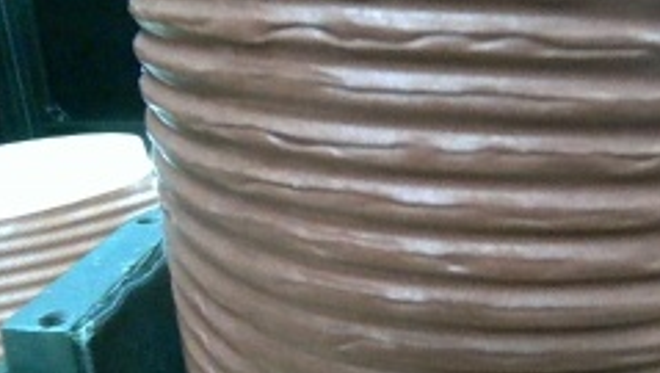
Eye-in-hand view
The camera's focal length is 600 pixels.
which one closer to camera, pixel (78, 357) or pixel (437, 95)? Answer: Pixel (437, 95)
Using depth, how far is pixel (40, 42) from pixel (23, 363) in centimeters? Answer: 139.9 centimeters
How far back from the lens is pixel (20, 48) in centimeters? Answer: 127.9 centimeters
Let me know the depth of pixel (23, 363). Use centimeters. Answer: 7.0 centimeters
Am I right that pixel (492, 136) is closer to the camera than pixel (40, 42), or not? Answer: Yes
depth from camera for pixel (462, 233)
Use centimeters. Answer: 4.8 centimeters
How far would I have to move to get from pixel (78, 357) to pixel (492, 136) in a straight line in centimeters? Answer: 5.0 centimeters
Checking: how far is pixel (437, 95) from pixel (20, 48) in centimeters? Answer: 139.8 centimeters
